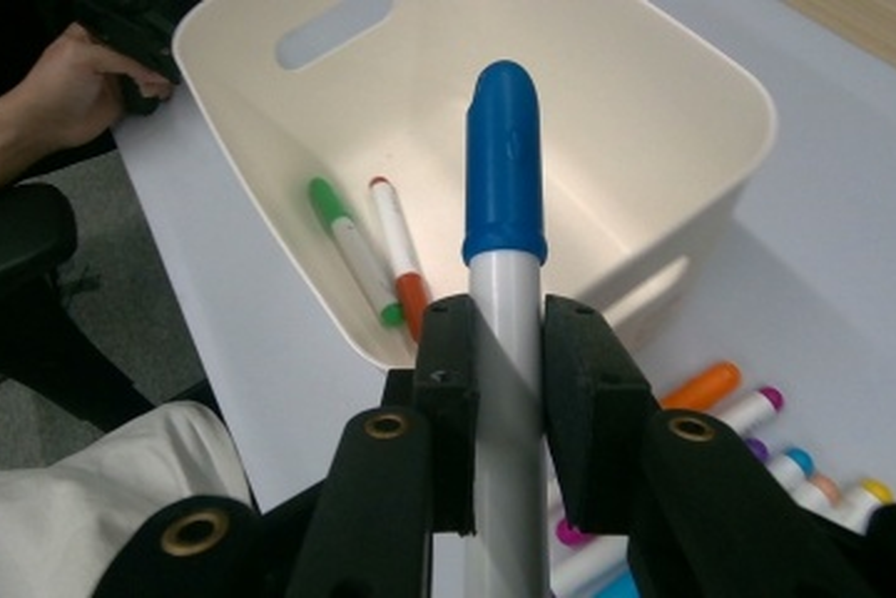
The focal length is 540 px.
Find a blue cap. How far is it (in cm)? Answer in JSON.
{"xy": [506, 215], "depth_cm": 10.9}
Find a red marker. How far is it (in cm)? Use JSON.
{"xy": [411, 287], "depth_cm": 33.1}
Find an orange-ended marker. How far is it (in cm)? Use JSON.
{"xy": [715, 382], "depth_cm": 28.4}
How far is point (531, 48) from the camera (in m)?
0.328
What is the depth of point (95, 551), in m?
0.344
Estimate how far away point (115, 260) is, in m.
1.346
